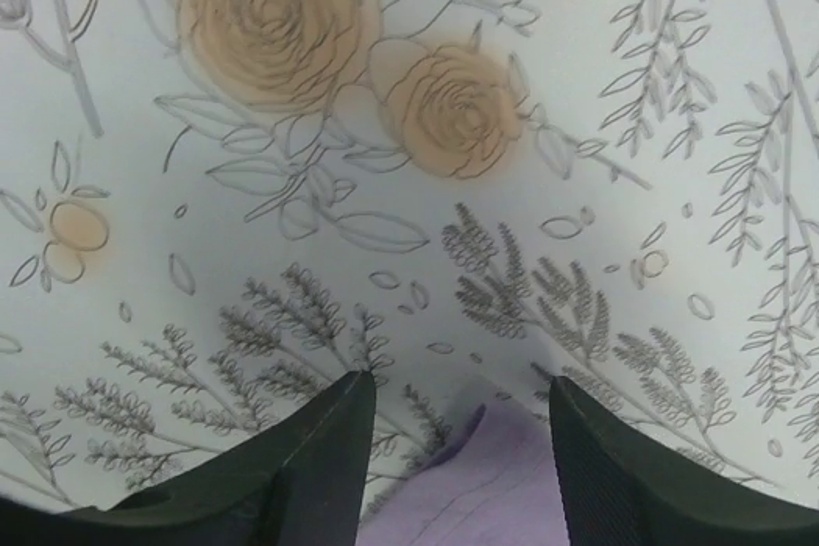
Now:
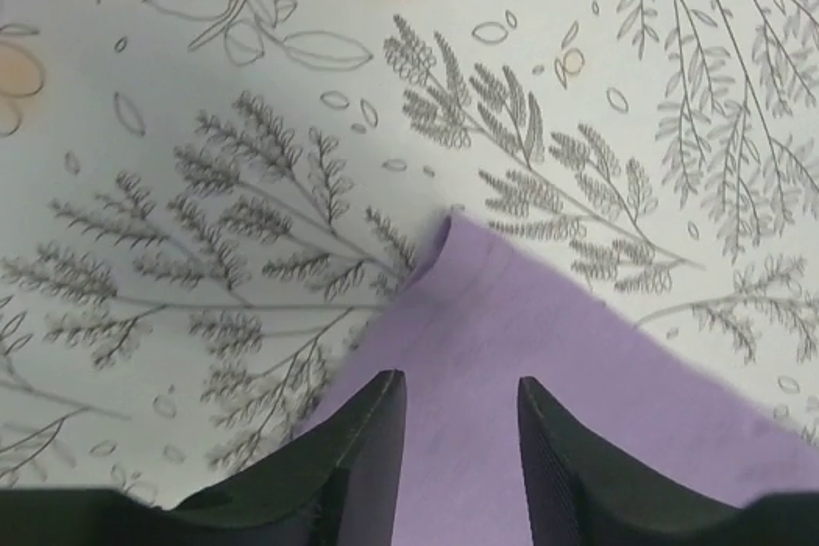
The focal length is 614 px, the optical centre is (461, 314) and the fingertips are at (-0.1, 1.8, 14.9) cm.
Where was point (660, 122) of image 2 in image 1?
[750, 334]
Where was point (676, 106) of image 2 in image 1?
[772, 319]
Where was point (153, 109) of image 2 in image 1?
[205, 272]
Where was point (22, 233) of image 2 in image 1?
[75, 368]
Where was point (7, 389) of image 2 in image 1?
[49, 497]
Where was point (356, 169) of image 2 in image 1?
[399, 347]
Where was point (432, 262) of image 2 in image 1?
[461, 445]
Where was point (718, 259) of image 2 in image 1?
[802, 481]
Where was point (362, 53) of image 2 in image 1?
[418, 238]
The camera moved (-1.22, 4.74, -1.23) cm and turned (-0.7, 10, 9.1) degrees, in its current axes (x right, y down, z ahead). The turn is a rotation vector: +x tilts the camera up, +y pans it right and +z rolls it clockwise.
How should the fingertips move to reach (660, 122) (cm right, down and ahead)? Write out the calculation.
Match in image 1: (750, 334)
Lens distortion: small
Corrected for the turn = (750, 334) rotated by (0.7, -10, -9.1) degrees = (627, 291)
Disparity in y = 291 - 122 = 169 px
Pixels from centre = 291 - 314 = -23 px
Depth = (focal length · move down - pixels from centre · move ahead) / disparity = (614 · 4.74 - (-23) · (-1.23)) / 169 = (2910.36 - 28.29) / 169 = 2882.07 / 169 = 17.1 cm
Right of the camera = (x - centre x) · depth / focal length = (660 - 461) · 17.1 / 614 = 5.5 cm
Down from the camera = (y - centre y) · depth / focal length = (122 - 314) · 17.1 / 614 = -5.3 cm
Offset = (right, down, depth) - fingertips = (5.5, -5.3, 17.1) - (-0.1, 1.8, 14.9) = (5.6, -7.1, 2.2) cm
Between the fingers? no
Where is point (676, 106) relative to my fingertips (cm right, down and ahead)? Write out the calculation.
Match in image 1: (772, 319)
Lens distortion: small
Corrected for the turn = (772, 319) rotated by (0.7, -10, -9.1) degrees = (644, 274)
Disparity in y = 274 - 106 = 168 px
Pixels from centre = 274 - 314 = -40 px
Depth = (focal length · move down - pixels from centre · move ahead) / disparity = (614 · 4.74 - (-40) · (-1.23)) / 168 = (2910.36 - 49.2) / 168 = 2861.16 / 168 = 17.0 cm
Right of the camera = (x - centre x) · depth / focal length = (676 - 461) · 17.0 / 614 = 6.0 cm
Down from the camera = (y - centre y) · depth / focal length = (106 - 314) · 17.0 / 614 = -5.8 cm
Offset = (right, down, depth) - fingertips = (6.0, -5.8, 17.0) - (-0.1, 1.8, 14.9) = (6.1, -7.6, 2.1) cm
Between the fingers? no
